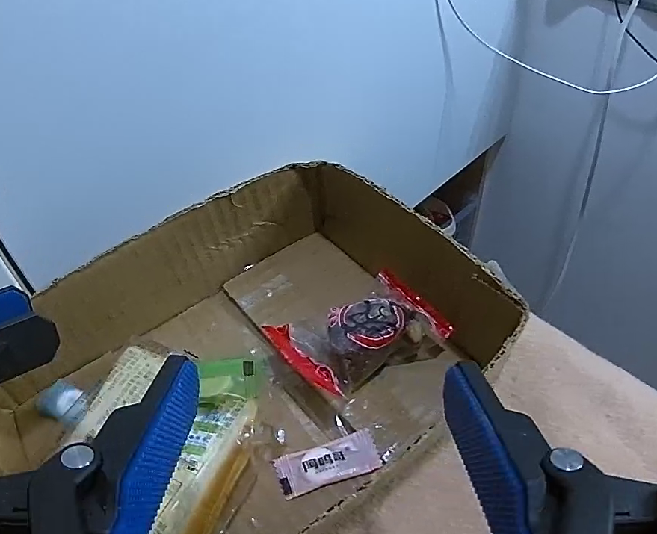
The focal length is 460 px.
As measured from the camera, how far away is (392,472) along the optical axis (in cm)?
16.0

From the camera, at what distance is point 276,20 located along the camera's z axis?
0.27 m

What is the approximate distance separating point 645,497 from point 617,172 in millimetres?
601

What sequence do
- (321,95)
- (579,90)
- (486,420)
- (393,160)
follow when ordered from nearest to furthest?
(486,420) → (321,95) → (393,160) → (579,90)

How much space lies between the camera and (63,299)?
220 mm

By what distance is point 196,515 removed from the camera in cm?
16.2

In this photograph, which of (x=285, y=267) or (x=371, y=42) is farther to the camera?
(x=371, y=42)

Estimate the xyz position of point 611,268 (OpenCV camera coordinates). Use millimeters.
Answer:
(433, 6, 612)

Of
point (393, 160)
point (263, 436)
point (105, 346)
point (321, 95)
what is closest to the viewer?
point (263, 436)

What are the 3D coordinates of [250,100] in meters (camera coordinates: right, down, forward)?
(-0.052, -0.111, 0.292)

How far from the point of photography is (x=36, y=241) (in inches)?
8.88

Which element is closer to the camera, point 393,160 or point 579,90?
point 393,160

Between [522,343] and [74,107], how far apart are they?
281mm

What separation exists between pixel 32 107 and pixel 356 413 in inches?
8.94

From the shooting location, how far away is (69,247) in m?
0.25

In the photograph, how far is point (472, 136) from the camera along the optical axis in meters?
0.56

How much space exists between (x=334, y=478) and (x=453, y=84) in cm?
41.9

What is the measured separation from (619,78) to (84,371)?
0.63m

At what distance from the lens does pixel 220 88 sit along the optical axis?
0.884 feet

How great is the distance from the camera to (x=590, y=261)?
2.091 feet

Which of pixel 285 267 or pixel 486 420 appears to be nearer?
pixel 486 420

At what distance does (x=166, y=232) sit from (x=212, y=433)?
0.380 feet

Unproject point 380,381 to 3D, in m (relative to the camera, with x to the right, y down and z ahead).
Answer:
(0.028, 0.060, 0.237)
